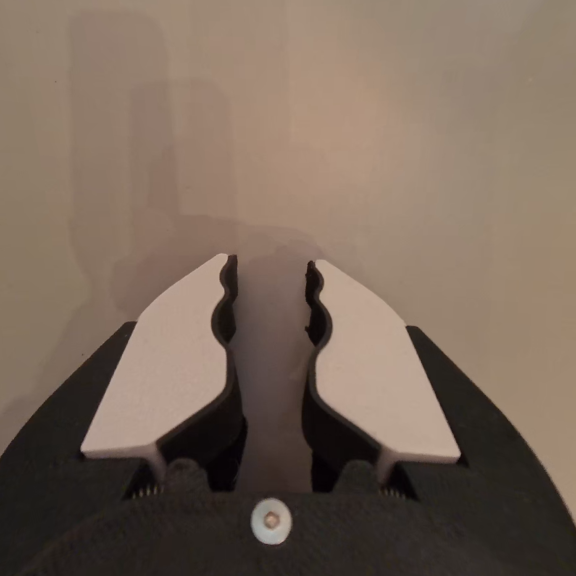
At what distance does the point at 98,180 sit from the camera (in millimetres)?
165

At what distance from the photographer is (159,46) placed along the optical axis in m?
0.17

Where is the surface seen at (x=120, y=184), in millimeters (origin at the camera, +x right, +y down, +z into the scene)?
(-84, -52, 164)

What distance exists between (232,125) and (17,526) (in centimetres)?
16.2

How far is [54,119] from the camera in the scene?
17.3cm

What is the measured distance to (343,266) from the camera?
148 mm

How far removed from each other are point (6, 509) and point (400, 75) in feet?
0.64

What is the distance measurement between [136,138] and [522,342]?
195mm

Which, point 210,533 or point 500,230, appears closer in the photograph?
point 210,533

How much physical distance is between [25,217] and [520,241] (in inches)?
9.04

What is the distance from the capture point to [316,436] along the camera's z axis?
0.241 feet

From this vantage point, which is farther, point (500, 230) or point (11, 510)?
point (500, 230)

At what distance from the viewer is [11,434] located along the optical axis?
0.487 feet

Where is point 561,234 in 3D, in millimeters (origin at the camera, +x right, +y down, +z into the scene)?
(108, -21, 141)

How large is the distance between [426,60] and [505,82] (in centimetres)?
3.5

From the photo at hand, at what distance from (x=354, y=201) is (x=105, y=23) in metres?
0.17

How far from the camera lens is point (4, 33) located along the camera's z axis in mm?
185

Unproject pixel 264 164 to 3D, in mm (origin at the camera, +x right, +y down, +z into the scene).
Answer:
(-12, -58, 158)

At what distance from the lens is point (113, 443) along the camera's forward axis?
2.40 inches

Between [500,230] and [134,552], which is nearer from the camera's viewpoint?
[134,552]

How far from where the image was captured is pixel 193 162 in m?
0.16
